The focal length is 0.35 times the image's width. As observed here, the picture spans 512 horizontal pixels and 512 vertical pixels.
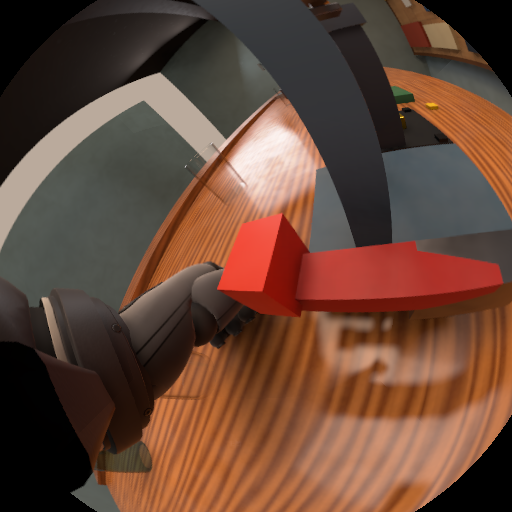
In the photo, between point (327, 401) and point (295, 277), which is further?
point (327, 401)

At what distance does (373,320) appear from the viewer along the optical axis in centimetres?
11.1

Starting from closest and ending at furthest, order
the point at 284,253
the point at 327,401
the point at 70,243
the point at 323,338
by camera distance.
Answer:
the point at 284,253 → the point at 327,401 → the point at 323,338 → the point at 70,243

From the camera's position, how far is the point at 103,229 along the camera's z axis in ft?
8.990

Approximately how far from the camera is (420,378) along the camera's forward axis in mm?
65

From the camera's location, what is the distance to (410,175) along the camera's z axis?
0.107 meters

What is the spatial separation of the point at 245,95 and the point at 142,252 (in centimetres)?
387.0

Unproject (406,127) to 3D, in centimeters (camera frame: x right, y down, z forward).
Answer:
(23.3, -19.9, 16.0)

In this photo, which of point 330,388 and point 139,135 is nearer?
point 330,388

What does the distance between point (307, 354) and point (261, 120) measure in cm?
109.4

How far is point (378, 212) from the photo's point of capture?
0.067 metres

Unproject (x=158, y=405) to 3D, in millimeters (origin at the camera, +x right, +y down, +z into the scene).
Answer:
(-146, 224, 178)

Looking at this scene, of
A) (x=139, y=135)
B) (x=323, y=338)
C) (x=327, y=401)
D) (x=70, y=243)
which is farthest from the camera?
(x=139, y=135)

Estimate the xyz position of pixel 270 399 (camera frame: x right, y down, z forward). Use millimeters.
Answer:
(12, 121, 120)

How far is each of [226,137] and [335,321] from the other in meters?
4.389

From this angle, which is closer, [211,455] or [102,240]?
[211,455]

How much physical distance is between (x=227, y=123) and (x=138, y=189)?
248.1cm

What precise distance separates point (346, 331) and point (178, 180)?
508.8 centimetres

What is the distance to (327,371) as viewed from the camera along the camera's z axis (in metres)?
0.110

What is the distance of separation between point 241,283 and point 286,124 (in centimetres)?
65.2

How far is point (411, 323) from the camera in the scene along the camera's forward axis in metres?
0.090

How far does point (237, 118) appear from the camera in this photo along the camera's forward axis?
9.864 ft

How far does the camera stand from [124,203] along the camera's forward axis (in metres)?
3.116
